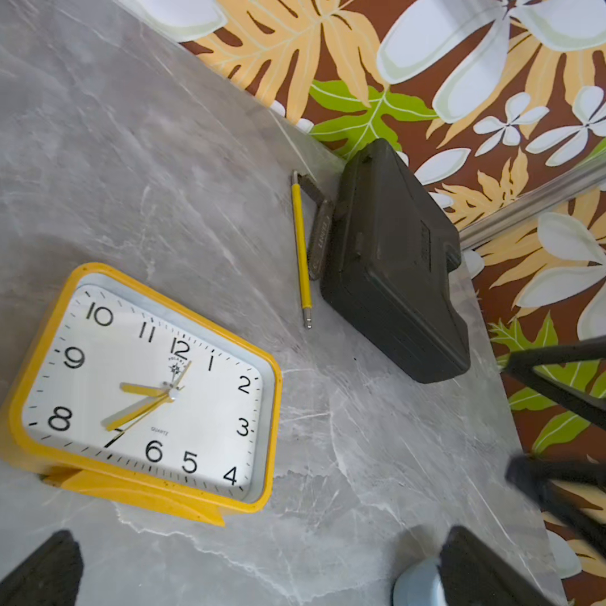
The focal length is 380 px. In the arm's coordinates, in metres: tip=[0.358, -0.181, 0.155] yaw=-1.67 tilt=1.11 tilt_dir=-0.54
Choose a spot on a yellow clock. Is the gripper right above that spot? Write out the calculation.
Yellow clock: at (142, 407)
Where the gripper would land: (77, 551)
Gap right in the picture ≈ 0.012 m
Gap up in the picture ≈ 0.065 m
Picture right, in the arm's axes = (cos(yaw), sin(yaw)) = (cos(-1.67), sin(-1.67)) = (-0.099, -0.995)
Picture up, in the arm's axes = (-sin(yaw), cos(yaw)) = (0.995, -0.099)
Move = gap right × picture right + gap up × picture up = 0.012 × (-0.099, -0.995) + 0.065 × (0.995, -0.099) = (0.063, -0.018) m
Goal = tip + move = (0.358, -0.181) + (0.063, -0.018) = (0.421, -0.199) m
Length of the move = √(0.063² + (-0.018)²) = 0.066 m
Lined up (within 0.02 m)? 0.066 ≥ 0.02, so no
